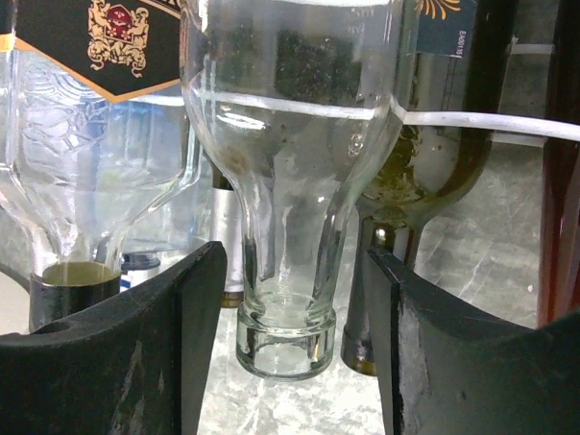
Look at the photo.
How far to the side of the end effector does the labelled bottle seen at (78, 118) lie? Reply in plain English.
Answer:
Roughly 0.058 metres left.
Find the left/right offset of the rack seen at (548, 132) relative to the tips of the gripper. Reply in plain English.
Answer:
Best guess: 0.066 metres right.
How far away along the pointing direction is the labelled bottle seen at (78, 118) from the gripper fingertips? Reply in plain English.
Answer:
The labelled bottle seen at (78, 118) is 0.008 metres ahead.
